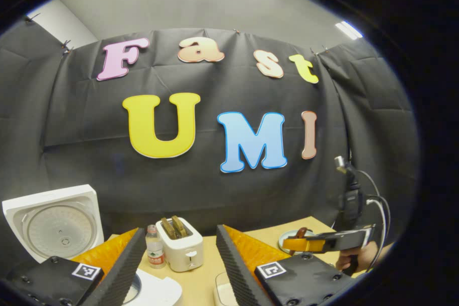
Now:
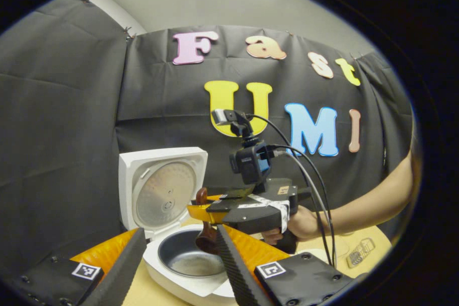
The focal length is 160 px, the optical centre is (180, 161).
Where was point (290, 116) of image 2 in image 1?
[224, 127]
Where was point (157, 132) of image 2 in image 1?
[79, 156]
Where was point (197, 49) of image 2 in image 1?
[123, 60]
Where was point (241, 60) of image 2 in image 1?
[169, 67]
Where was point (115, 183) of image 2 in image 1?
hidden
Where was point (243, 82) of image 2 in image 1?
[167, 94]
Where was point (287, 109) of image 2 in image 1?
[220, 120]
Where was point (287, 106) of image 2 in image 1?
[220, 116]
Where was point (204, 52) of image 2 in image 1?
[129, 63]
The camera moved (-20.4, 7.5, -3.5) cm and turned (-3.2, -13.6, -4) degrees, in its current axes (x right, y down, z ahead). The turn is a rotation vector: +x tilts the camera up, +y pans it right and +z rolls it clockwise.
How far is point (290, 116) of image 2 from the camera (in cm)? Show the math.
Match in image 1: (224, 127)
Lens distortion: too large to triangulate
Depth ≈ 67.2 cm
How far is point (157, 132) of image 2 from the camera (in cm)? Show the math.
Match in image 1: (79, 156)
Lens distortion: too large to triangulate
Depth ≈ 80.7 cm
